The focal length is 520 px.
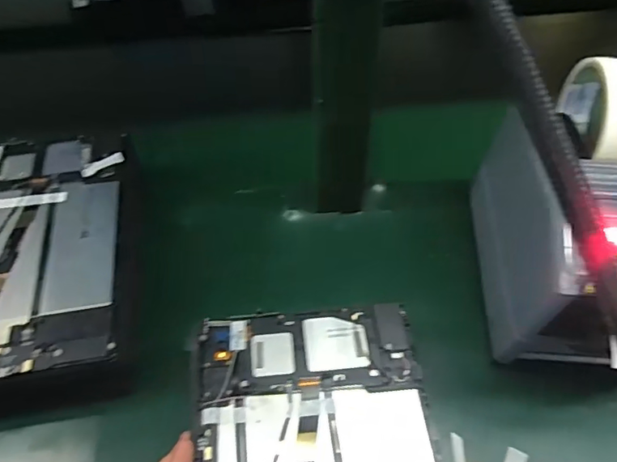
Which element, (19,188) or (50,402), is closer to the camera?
(50,402)

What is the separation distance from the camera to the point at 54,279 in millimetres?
380

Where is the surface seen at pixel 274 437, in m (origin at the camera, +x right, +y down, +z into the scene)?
(-0.021, 0.129, 0.313)

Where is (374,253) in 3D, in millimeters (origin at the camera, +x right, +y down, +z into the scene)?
(57, 21, 453)

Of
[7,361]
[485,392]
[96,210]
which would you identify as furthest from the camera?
[96,210]

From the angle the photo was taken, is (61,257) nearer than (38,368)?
No

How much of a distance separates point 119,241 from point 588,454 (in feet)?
1.217

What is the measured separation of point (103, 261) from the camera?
0.392 metres

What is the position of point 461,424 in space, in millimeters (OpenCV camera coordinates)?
(107, 136, 357)

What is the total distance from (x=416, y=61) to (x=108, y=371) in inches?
44.23

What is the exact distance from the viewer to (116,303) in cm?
36.4

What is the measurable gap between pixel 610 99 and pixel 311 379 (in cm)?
26.2

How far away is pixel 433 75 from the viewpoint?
125.3cm

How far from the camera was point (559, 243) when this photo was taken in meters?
0.302

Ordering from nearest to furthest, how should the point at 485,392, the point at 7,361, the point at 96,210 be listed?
the point at 7,361 → the point at 485,392 → the point at 96,210

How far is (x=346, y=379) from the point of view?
0.337 m

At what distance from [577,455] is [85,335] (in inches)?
13.46

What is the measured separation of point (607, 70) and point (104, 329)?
370 millimetres

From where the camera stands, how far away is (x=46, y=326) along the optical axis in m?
0.348

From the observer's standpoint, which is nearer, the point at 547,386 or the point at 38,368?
the point at 38,368

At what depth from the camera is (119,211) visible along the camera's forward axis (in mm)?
420

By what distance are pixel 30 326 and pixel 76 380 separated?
5.2 centimetres

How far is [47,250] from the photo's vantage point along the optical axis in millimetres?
396
